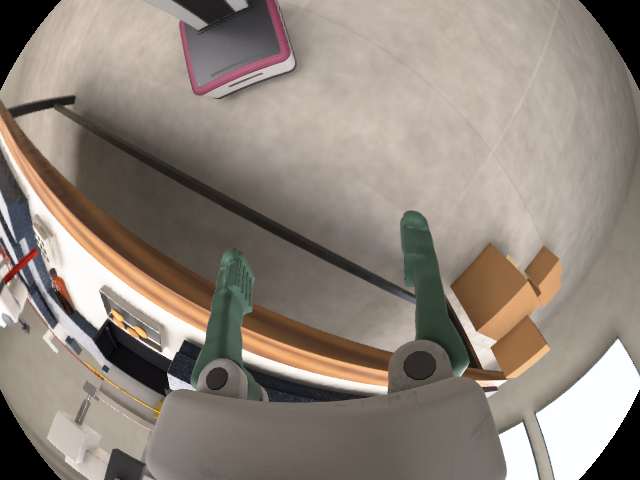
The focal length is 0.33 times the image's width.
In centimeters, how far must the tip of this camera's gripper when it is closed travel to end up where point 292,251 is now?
103.5

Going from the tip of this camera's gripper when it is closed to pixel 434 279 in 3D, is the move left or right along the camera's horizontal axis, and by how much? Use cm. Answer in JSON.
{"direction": "right", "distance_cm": 4.5}

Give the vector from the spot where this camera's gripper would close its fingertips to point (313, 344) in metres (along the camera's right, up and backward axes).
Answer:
(-0.013, -0.183, -0.216)

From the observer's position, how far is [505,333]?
979mm

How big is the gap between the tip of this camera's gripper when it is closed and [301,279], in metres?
1.15

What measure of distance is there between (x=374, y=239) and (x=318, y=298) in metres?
0.53

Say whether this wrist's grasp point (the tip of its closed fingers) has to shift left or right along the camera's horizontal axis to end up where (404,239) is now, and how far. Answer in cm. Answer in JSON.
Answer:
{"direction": "right", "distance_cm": 4.3}

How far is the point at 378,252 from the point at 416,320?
111.7 centimetres

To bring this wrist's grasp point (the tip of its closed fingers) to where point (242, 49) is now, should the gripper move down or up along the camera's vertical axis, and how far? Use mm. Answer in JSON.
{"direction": "up", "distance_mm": 650}

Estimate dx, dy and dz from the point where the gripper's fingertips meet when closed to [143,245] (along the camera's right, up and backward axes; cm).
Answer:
(-31.9, -0.5, -15.6)

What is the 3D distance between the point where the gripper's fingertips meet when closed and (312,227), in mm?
951

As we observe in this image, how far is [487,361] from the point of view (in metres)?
2.09

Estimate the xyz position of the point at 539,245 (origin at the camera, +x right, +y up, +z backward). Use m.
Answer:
(1.849, -0.046, -1.107)

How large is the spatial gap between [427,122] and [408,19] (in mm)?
545

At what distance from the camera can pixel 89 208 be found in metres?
0.24

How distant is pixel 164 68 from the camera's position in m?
0.63

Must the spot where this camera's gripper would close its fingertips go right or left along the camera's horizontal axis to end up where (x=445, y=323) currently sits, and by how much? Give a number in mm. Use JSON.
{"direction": "right", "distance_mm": 40}

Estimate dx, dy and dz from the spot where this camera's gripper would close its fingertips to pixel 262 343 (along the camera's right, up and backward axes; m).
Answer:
(-0.099, -0.171, -0.188)

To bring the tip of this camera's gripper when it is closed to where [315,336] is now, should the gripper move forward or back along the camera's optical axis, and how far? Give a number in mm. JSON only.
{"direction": "forward", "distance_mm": 234}

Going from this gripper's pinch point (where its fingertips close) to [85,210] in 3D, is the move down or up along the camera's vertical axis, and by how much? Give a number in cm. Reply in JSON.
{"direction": "up", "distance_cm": 6.4}
